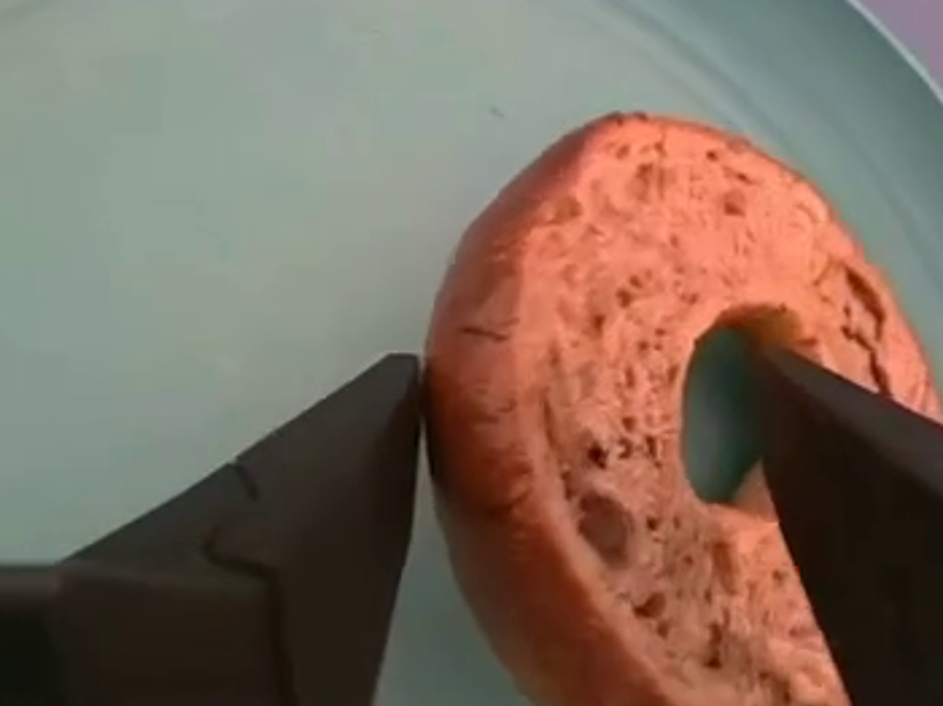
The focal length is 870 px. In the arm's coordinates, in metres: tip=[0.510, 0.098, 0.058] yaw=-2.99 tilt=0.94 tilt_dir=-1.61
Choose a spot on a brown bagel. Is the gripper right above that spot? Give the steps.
Brown bagel: pixel (647, 432)
Spot straight below the gripper: (588, 380)
Error right in the picture ≈ 0.006 m
Error up in the picture ≈ -0.008 m
Picture right, in the arm's axes = (cos(yaw), sin(yaw)) = (cos(-2.99), sin(-2.99)) = (-0.989, -0.151)
Picture up, in the arm's axes = (-sin(yaw), cos(yaw)) = (0.151, -0.989)
Move = error right × picture right + error up × picture up = 0.006 × (-0.989, -0.151) + (-0.008) × (0.151, -0.989) = (-0.007, 0.007) m
Goal = tip + move = (0.510, 0.098) + (-0.007, 0.007) = (0.503, 0.105) m
Length of the move = √((-0.007)² + 0.007²) = 0.010 m
Lined up (within 0.02 m)? 0.010 < 0.02, so yes
